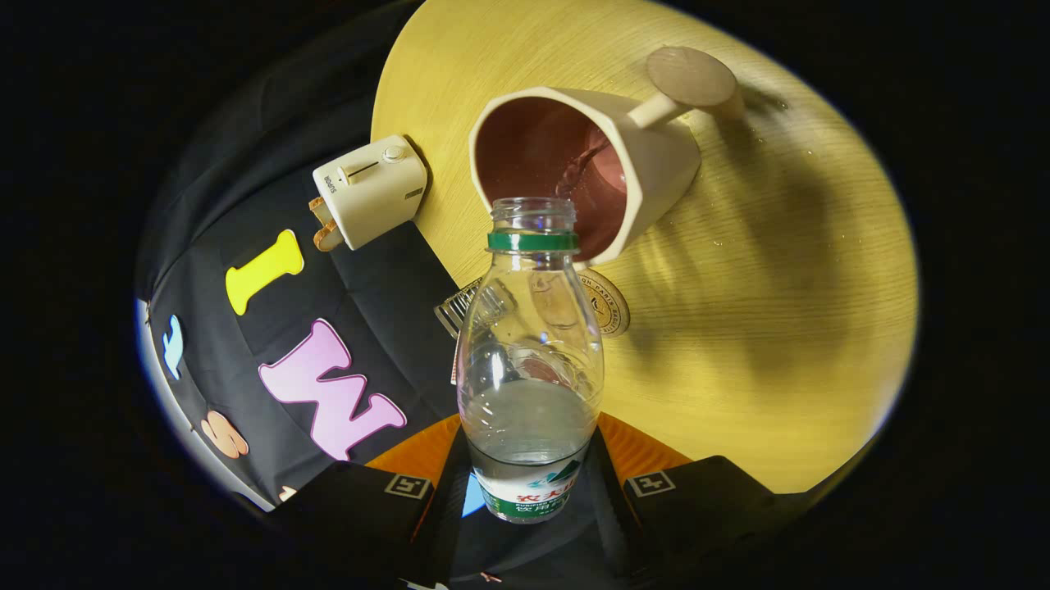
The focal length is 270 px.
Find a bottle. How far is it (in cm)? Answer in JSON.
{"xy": [530, 371], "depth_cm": 8.8}
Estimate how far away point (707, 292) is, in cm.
18.3
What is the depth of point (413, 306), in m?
0.610
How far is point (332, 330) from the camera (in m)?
0.527
